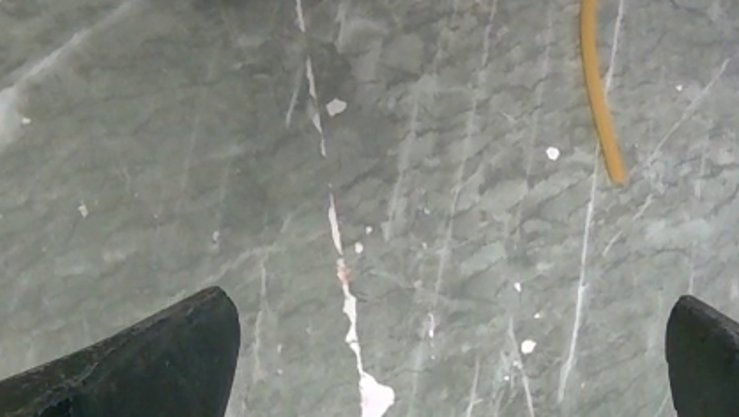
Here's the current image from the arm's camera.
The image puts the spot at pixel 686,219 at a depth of 399 millimetres.
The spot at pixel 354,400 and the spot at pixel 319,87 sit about 131 millimetres from each other.
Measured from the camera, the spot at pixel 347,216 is 326 millimetres away.
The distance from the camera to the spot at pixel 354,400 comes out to 321 millimetres.
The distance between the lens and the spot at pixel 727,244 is 411 millimetres.
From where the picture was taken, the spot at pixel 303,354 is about 314 millimetres away.
